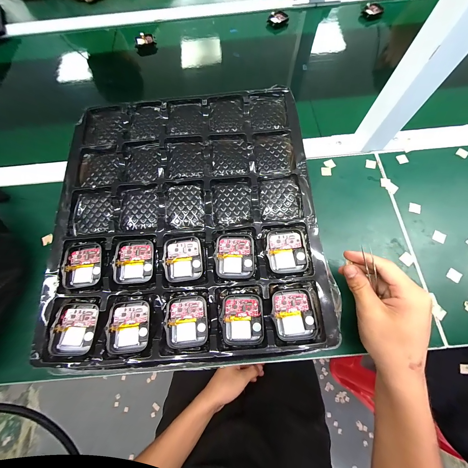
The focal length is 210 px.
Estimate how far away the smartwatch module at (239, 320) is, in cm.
19.0
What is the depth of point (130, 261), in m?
0.203
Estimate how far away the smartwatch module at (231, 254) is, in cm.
20.4
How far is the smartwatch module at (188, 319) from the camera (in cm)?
19.2
